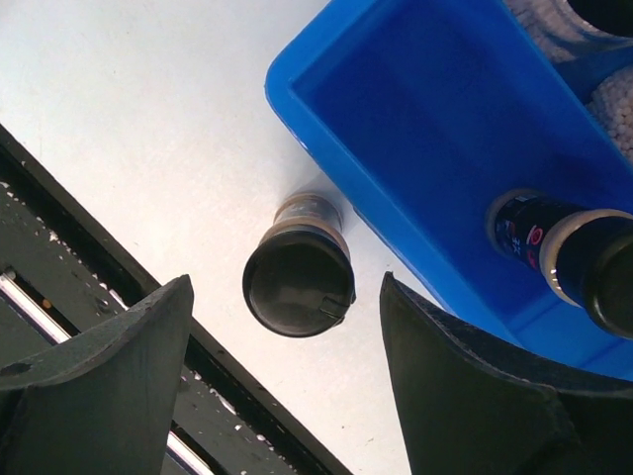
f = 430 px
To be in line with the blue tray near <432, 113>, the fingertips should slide 0.079 metres to the right.
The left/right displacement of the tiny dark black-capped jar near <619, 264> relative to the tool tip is 0.110 metres to the right.
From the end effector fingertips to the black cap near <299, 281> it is 0.006 metres.
